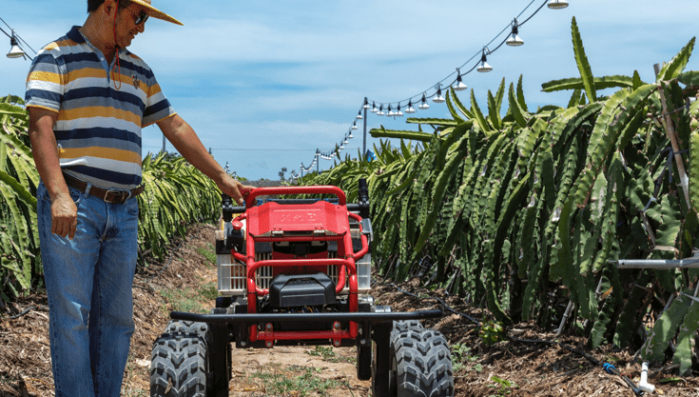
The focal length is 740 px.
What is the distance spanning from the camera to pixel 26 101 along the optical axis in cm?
338

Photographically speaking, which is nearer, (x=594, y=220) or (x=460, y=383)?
(x=594, y=220)

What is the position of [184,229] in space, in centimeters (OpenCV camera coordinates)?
(-332, 63, 1489)

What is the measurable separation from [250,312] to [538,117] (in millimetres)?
2618

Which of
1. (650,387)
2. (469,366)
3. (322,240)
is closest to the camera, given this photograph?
(650,387)

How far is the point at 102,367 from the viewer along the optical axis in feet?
12.4

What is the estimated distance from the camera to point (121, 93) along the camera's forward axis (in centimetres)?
366

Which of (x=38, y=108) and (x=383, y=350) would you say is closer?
(x=38, y=108)

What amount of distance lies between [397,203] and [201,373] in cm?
463

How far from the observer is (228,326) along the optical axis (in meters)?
3.87

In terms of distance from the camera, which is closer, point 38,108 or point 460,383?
point 38,108

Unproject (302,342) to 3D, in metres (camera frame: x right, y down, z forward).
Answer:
(-0.23, 0.71, 3.67)

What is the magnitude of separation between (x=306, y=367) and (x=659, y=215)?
287 centimetres

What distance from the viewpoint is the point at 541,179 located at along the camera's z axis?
4.64 meters

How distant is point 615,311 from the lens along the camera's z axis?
4360mm

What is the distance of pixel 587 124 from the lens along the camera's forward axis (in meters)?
4.45

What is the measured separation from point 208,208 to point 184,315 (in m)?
17.4

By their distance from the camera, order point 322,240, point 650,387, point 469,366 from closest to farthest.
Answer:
1. point 650,387
2. point 322,240
3. point 469,366

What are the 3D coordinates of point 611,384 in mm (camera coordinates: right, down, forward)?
(1255, 888, 3564)

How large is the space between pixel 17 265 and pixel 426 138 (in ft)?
13.0

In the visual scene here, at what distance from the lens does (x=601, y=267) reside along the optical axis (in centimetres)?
387

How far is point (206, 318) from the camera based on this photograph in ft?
11.2

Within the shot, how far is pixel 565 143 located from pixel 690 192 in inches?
45.9
